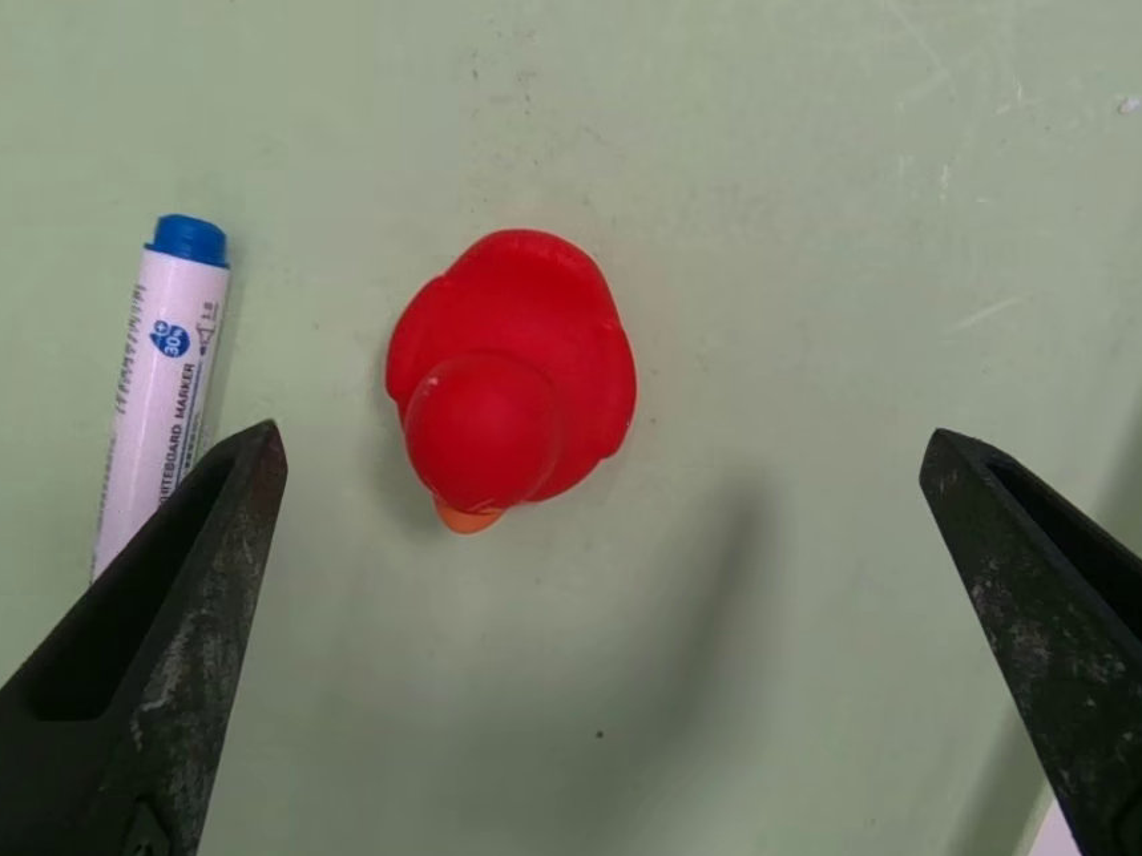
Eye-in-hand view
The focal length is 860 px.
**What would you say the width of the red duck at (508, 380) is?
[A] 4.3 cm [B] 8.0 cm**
[A] 4.3 cm

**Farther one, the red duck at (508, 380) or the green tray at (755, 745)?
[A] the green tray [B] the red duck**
[A] the green tray

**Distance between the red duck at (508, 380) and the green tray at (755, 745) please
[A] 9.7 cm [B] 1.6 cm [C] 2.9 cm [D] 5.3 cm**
[A] 9.7 cm

